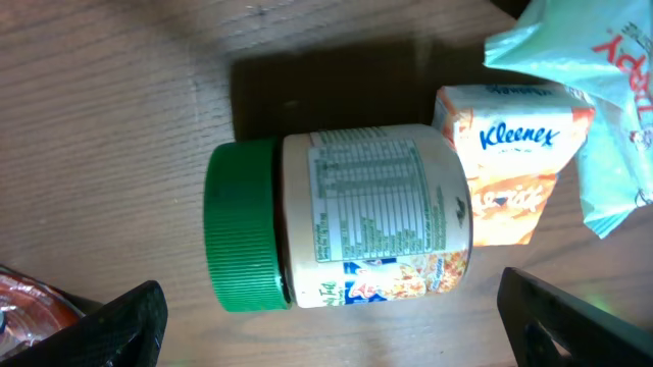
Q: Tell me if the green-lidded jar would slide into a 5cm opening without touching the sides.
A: Nope.
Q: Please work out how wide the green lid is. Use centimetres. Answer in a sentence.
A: Width-wise, the green lid comes in at 2.2cm.
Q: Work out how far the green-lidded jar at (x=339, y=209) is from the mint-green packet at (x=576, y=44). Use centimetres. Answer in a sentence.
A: As the crow flies, the green-lidded jar at (x=339, y=209) to the mint-green packet at (x=576, y=44) is 8.2cm.
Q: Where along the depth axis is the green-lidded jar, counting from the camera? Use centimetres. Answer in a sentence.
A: The distance from the camera to the green-lidded jar is 10.0cm.
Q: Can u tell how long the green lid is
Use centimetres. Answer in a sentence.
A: The actual length of the green lid is close to 5.8cm.
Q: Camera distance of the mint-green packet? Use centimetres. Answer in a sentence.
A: From the look of it, the mint-green packet is 9.2cm from the camera.
